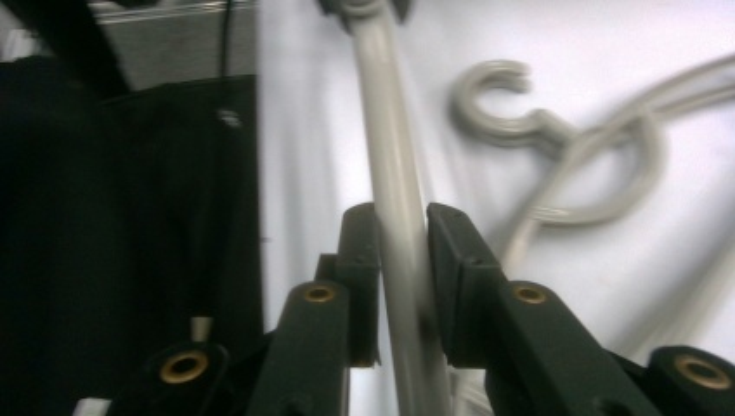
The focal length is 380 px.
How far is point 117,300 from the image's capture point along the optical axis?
0.231 m

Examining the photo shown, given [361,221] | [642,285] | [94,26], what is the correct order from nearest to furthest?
[361,221]
[642,285]
[94,26]

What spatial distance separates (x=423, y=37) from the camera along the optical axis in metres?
0.295

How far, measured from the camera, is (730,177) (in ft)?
0.802

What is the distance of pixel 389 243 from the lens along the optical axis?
0.322 ft

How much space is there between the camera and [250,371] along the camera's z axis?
2.35 inches

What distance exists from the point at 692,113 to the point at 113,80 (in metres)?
0.585

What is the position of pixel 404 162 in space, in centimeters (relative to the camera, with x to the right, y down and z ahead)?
(1.1, -1.4, 10.9)

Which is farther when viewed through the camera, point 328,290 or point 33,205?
point 33,205

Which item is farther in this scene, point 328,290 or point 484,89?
point 484,89

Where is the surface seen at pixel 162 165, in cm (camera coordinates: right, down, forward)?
(-17.2, -3.7, 31.6)

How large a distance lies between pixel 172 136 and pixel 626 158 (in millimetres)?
354

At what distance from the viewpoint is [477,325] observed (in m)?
0.076

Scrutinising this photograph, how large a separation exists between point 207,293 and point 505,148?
23.8 centimetres

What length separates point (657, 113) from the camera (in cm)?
25.8

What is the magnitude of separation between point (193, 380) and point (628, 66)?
0.346 meters

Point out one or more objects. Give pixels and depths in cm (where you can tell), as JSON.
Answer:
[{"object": "bar", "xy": [387, 130], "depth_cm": 11.5}, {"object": "hanger hook", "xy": [470, 101]}]

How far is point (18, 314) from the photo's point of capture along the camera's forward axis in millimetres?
207
